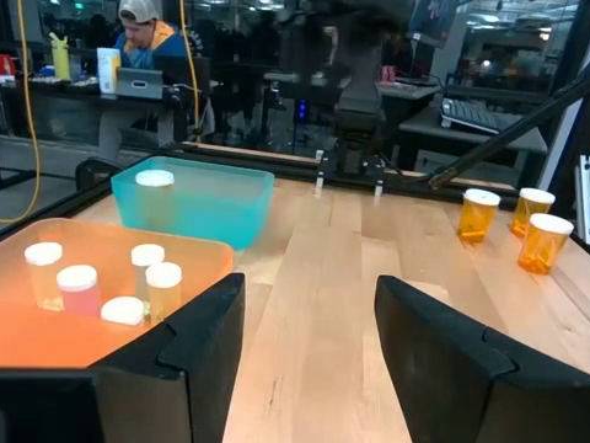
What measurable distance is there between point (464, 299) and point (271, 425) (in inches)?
10.56

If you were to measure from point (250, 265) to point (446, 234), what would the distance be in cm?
30.9

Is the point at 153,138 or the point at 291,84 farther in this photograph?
the point at 153,138

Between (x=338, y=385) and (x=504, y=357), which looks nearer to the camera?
(x=504, y=357)

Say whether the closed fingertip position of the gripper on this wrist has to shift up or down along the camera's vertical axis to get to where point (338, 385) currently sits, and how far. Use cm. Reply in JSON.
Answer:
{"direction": "down", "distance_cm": 10.4}

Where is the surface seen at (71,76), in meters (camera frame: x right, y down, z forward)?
(-1.339, -0.867, 2.318)

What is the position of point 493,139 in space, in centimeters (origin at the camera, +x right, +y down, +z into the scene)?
(34.5, -14.2, 70.9)

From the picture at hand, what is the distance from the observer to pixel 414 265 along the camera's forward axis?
1.627 ft

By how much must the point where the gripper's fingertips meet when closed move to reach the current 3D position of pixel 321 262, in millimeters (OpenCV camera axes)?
(26, 29, 367)

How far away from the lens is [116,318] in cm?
25.4

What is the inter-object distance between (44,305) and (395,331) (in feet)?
1.068

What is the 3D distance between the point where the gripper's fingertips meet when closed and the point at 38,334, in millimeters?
231

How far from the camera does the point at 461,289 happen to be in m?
0.455

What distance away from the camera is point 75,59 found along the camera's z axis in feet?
8.062

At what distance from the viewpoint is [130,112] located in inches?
94.81

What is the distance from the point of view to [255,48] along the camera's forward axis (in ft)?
10.635

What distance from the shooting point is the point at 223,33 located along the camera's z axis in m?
3.172

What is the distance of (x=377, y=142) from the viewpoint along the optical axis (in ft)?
2.369

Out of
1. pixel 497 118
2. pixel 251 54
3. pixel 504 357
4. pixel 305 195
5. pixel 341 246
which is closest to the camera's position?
pixel 504 357

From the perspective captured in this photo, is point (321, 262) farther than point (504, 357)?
Yes

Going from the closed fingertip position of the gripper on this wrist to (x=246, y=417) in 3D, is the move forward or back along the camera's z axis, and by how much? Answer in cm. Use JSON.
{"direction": "forward", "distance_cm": 15.6}

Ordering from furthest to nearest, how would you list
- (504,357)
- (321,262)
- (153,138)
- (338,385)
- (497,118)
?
(153,138), (497,118), (321,262), (338,385), (504,357)

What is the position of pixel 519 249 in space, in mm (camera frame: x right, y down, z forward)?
(317, 39, 576)

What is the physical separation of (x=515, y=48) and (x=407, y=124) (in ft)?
9.433

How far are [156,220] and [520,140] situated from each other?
2.823 ft

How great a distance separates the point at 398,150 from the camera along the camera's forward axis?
111.2 centimetres

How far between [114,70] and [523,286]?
221.0cm
